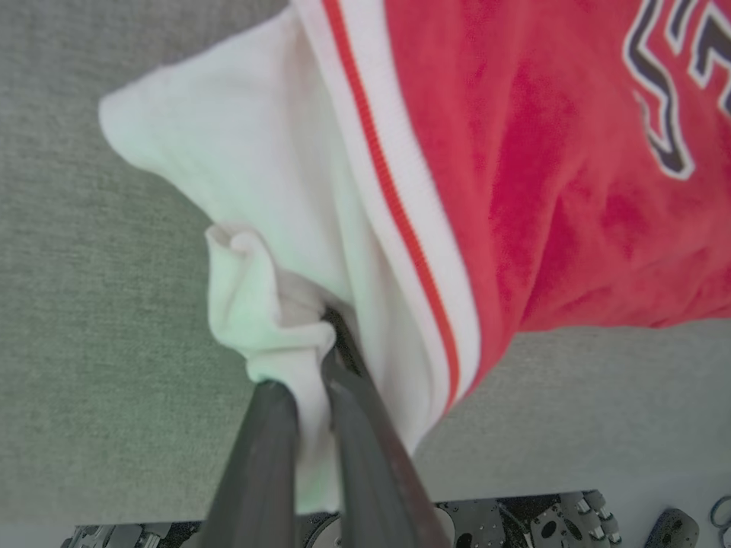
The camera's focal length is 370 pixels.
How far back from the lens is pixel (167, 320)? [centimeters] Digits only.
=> 9.1
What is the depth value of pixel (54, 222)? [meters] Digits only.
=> 0.073
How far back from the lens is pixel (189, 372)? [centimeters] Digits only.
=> 9.8
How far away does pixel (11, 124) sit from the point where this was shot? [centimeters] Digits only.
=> 6.6
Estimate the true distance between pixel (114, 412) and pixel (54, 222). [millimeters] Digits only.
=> 53
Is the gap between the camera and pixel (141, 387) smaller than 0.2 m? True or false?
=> True.
